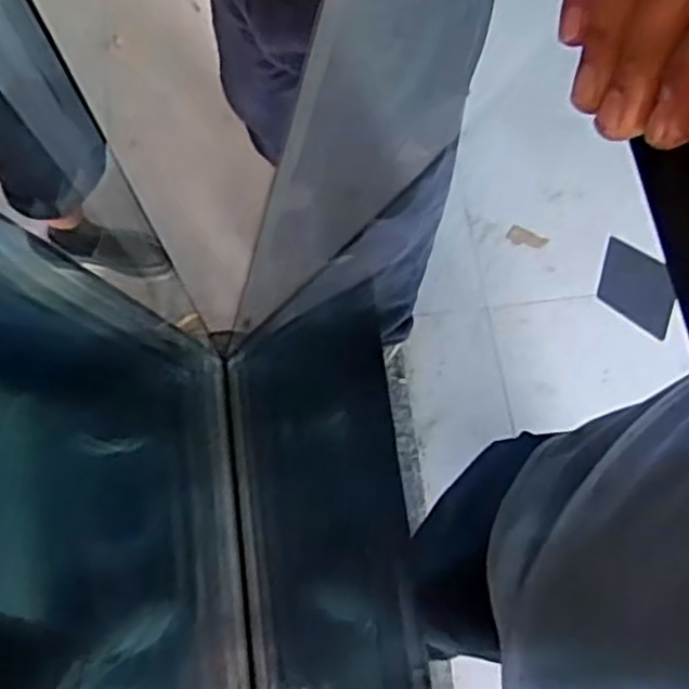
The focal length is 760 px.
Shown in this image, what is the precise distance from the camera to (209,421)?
1.630m

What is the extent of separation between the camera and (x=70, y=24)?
1.839m

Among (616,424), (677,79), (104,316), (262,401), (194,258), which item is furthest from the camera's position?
(194,258)

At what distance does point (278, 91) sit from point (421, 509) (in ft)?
2.654

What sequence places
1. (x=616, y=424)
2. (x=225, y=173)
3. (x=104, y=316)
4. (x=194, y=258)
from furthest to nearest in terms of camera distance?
(x=225, y=173)
(x=194, y=258)
(x=104, y=316)
(x=616, y=424)

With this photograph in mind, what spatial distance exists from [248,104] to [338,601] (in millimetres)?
878

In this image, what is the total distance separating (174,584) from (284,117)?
2.927 feet

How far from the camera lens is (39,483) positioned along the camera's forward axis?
1.391 m

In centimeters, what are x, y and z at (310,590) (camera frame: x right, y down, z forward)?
(-6.3, 45.7, 141.2)

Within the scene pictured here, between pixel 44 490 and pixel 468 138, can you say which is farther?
pixel 468 138

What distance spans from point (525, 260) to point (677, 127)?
58.99 inches

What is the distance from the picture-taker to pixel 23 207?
1415 mm

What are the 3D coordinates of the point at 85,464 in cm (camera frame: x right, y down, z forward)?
(-49.8, 23.0, 146.5)

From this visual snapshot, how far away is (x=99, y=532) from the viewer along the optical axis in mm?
1441

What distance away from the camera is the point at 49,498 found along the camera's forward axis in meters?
1.397

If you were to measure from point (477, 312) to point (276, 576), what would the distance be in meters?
0.703

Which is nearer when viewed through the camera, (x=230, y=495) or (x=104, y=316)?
(x=104, y=316)

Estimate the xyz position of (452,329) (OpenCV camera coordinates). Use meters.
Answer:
(0.235, -0.032, 1.662)

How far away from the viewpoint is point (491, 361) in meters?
1.650

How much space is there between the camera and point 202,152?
2.010m

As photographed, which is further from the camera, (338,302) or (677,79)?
(338,302)

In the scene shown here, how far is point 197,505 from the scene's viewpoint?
1570 mm

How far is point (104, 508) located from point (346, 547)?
1.546 feet
